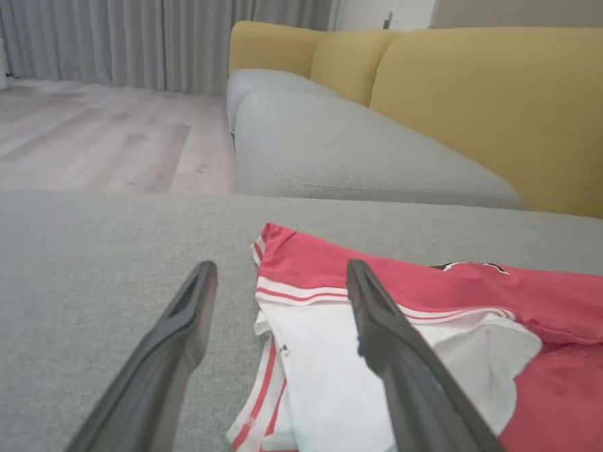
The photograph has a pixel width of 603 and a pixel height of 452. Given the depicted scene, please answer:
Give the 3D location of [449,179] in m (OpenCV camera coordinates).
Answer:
(0.293, -0.092, 0.685)

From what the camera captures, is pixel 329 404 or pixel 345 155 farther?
pixel 345 155

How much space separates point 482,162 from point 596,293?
730 mm

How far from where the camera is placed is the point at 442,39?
1.150 metres

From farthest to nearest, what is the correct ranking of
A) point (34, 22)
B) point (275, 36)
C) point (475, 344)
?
point (34, 22) → point (275, 36) → point (475, 344)

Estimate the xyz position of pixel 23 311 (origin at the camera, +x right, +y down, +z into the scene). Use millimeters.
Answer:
(-174, 54, 191)

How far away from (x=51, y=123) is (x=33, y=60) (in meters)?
1.776

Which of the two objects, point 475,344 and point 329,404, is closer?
point 329,404

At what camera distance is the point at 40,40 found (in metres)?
2.838

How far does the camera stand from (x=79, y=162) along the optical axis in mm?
1357

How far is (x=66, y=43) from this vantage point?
2.903m

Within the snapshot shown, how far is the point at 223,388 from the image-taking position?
168 millimetres

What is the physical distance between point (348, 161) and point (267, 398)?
557 mm

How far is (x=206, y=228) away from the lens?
0.310 m

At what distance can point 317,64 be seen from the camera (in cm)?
246.5

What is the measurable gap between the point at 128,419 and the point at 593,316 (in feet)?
0.977

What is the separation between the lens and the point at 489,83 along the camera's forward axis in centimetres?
91.0

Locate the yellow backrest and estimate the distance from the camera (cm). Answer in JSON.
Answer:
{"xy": [524, 108], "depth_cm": 80.0}
